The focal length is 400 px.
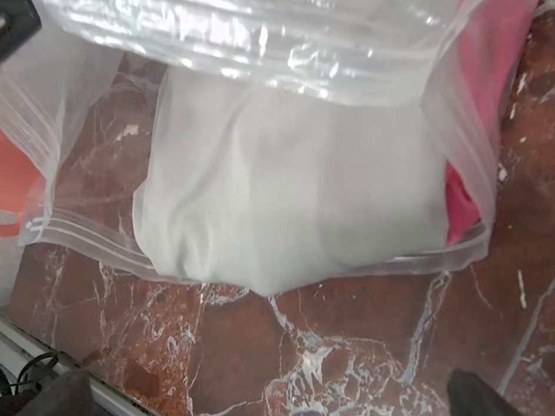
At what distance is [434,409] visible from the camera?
0.204 m

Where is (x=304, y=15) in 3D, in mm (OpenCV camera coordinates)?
(9, -62, 131)

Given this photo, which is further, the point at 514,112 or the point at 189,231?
the point at 189,231

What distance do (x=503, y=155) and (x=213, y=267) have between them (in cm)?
17.4

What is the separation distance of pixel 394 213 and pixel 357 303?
8.2 cm

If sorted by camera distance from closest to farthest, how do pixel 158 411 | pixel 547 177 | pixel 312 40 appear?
pixel 312 40 → pixel 547 177 → pixel 158 411

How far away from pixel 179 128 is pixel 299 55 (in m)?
0.180

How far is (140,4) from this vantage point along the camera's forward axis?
0.140m

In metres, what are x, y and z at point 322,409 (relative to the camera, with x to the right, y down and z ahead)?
(0.025, 0.105, 0.240)

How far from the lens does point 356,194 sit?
179mm

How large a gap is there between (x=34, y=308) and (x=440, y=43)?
541 millimetres

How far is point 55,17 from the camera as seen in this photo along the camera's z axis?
0.509ft

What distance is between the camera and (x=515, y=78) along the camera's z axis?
0.676 ft

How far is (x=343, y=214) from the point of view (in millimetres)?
182

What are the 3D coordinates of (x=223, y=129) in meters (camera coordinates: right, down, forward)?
(-0.035, -0.047, 0.245)

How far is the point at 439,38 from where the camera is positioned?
12.9 centimetres

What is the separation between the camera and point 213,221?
0.814ft

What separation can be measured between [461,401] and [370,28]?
103 mm

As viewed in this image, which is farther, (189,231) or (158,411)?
(158,411)

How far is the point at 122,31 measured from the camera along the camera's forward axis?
14.8cm

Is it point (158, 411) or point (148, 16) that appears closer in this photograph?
point (148, 16)

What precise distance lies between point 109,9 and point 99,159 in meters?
0.372

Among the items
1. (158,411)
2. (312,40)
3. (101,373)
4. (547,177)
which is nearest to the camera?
(312,40)
